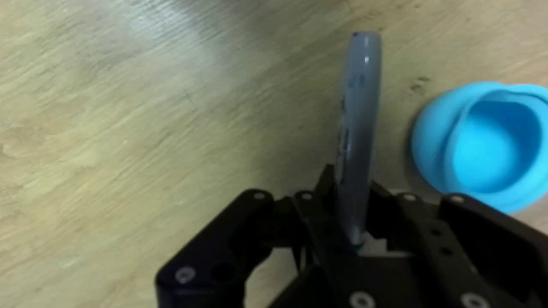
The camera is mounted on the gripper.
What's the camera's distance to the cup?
It's about 25.0 cm away.
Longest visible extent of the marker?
It's about 7.4 cm long.
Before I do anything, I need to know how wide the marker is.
Somewhere near 1.3 cm.
